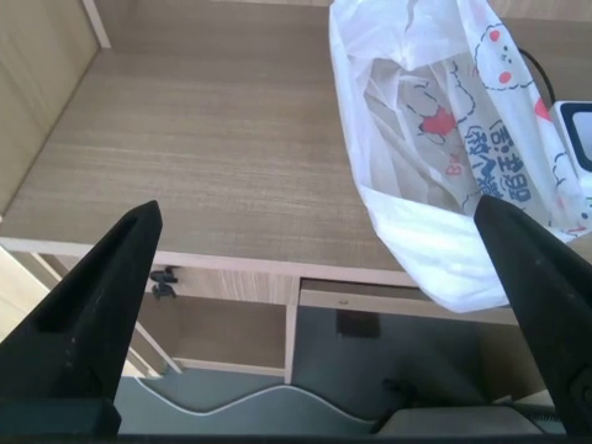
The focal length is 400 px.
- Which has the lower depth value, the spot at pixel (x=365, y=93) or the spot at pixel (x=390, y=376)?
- Pretty sure it's the spot at pixel (x=365, y=93).
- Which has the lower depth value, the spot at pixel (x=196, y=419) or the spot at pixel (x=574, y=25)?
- Pretty sure it's the spot at pixel (x=574, y=25).
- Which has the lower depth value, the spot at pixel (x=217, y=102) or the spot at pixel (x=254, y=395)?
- Pretty sure it's the spot at pixel (x=217, y=102).
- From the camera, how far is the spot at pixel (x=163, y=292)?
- Looks like 0.463 m.
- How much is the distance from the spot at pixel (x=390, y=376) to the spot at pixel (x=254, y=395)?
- The distance is about 0.339 m.
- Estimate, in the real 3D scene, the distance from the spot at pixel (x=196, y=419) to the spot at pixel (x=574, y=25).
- Straight line: 1.066 m.
